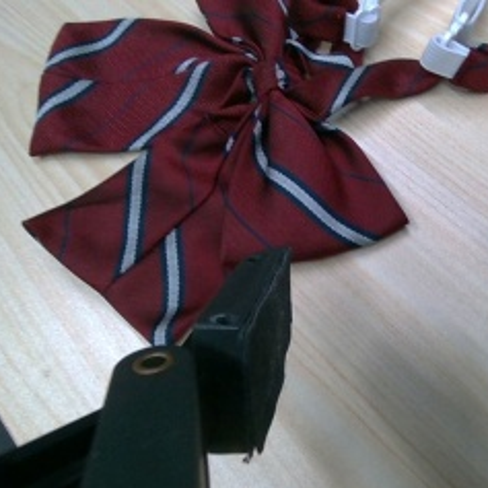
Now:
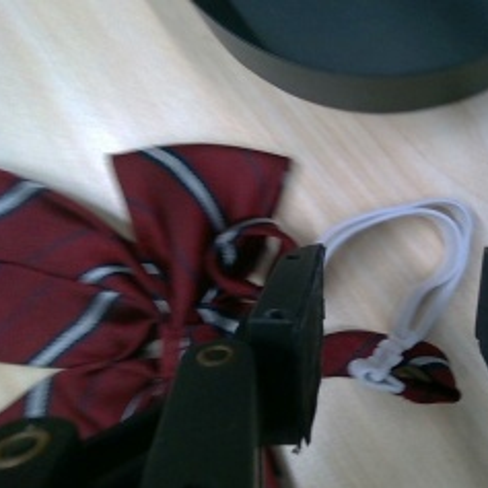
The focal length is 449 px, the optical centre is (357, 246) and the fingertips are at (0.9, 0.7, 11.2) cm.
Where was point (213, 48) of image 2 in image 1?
out of view
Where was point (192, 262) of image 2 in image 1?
[279, 21]
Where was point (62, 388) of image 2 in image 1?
[162, 153]
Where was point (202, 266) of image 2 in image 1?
[284, 21]
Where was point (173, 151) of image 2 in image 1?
out of view
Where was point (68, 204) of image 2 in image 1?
[165, 23]
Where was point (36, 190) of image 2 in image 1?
[133, 21]
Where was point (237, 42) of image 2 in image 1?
out of view
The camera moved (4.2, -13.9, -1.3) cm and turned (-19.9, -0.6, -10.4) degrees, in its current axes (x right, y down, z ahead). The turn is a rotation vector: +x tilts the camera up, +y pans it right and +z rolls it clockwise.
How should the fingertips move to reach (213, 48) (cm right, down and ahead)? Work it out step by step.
In image 1: out of view, so can't triangulate
Estimated depth ~ 15.3 cm
Right of the camera = (x - centre x) * depth / focal length = (213 - 357) * 15.3 / 449 = -4.9 cm
Down from the camera = (y - centre y) * depth / focal length = (48 - 246) * 15.3 / 449 = -6.7 cm
Offset = (right, down, depth) - fingertips = (-4.9, -6.7, 15.3) - (0.9, 0.7, 11.2) = (-5.8, -7.4, 4.1) cm
Is that point where the fingertips would close? no
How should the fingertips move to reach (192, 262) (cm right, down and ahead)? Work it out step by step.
In image 1: (279, 21)
Lens distortion: small
Without the rotation = (279, 21) rotated by (19.9, 0.6, 10.4) degrees = (333, -241)
Disparity in y = -241 - 262 = -503 px
Pixels from centre = -241 - 246 = -487 px
Depth = (focal length * move down - pixels from centre * move ahead) / disparity = (449 * (-13.9) - (-487) * (-1.3)) / (-503) = (-6241.1 - 633.1) / (-503) = -6874.2 / (-503) = 13.7 cm
Right of the camera = (x - centre x) * depth / focal length = (192 - 357) * 13.7 / 449 = -5.0 cm
Down from the camera = (y - centre y) * depth / focal length = (262 - 246) * 13.7 / 449 = 0.5 cm
Offset = (right, down, depth) - fingertips = (-5.0, 0.5, 13.7) - (0.9, 0.7, 11.2) = (-5.9, -0.2, 2.5) cm
Is that point where the fingertips would close? no
